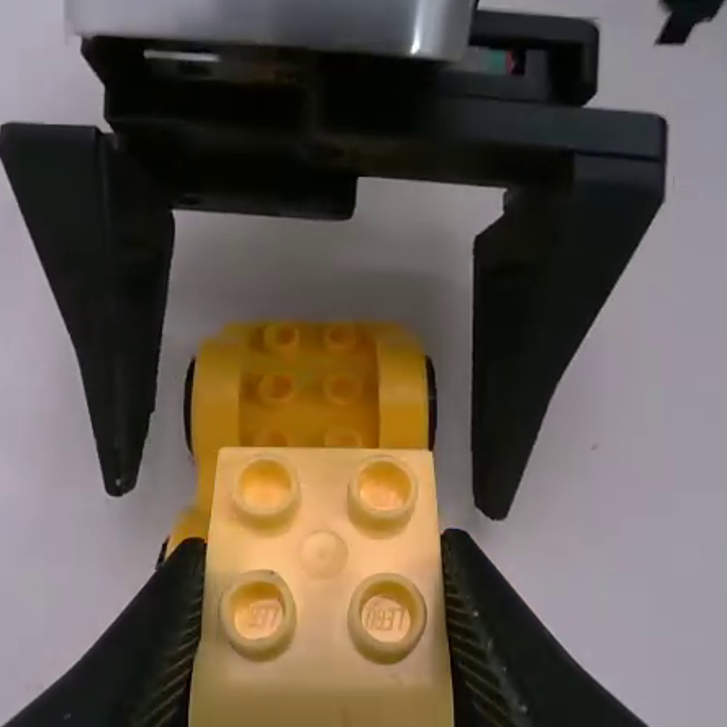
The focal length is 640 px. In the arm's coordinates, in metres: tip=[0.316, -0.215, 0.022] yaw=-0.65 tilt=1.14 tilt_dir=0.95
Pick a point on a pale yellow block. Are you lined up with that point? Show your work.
Pale yellow block: pixel (323, 508)
Going straight down, the gripper lands at: (323, 572)
Gap right in the image: about 0.000 m
Gap up in the image: about 0.006 m
Image right, in the arm's axes = (cos(yaw), sin(yaw)) = (cos(-0.65), sin(-0.65)) = (0.796, -0.605)
Image up, in the arm's axes = (-sin(yaw), cos(yaw)) = (0.605, 0.796)
Move = gap right * image right + gap up * image up = 0.000 * (0.796, -0.605) + 0.006 * (0.605, 0.796) = (0.004, 0.005) m
Goal = tip + move = (0.316, -0.215) + (0.004, 0.005) = (0.320, -0.210) m
Distance to move = sqrt(0.004^2 + 0.005^2) = 0.006 m
Lined up (within 0.02 m)? 0.006 < 0.02, so yes
